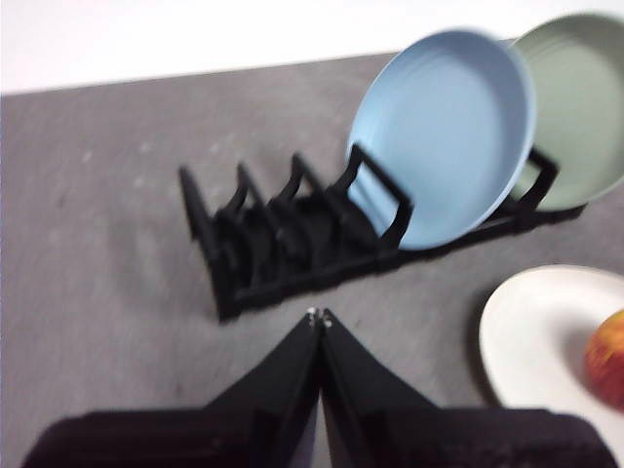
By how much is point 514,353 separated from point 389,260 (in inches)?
4.92

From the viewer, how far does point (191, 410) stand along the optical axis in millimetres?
58

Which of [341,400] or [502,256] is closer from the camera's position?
[341,400]

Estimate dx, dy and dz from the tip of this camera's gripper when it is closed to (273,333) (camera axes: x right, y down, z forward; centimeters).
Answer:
(-3.7, 5.3, 22.2)

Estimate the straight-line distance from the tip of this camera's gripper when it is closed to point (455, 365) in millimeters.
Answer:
246

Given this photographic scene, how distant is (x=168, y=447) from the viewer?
52mm

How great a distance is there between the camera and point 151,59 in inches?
26.65

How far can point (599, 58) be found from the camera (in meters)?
0.438

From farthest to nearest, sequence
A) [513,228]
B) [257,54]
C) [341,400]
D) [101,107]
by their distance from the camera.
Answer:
1. [257,54]
2. [101,107]
3. [513,228]
4. [341,400]

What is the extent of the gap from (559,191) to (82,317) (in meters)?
0.453

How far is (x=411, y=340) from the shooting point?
1.170ft

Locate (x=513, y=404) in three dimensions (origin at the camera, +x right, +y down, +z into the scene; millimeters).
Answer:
(132, 116, 304)

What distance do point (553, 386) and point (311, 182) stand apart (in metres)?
0.248

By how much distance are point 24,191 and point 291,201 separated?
28.1 cm

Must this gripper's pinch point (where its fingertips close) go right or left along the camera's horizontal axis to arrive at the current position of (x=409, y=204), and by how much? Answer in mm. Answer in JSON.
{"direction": "right", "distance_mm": 76}

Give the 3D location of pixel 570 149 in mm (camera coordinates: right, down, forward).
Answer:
(254, -86, 450)

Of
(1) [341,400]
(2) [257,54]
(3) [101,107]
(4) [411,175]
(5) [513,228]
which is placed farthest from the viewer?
(2) [257,54]

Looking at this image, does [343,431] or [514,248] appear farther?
[514,248]

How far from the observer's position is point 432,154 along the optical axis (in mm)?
413

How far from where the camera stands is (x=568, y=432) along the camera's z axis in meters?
0.053

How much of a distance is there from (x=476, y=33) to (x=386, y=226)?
18.1cm

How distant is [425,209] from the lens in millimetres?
406

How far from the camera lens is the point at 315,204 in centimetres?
45.2

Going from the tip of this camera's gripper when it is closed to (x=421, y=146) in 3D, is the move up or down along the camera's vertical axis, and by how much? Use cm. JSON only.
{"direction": "up", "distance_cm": 11.1}

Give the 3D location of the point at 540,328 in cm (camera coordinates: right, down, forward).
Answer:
(18.1, 7.7, 36.5)

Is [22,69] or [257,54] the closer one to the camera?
[22,69]

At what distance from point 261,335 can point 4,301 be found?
0.213 metres
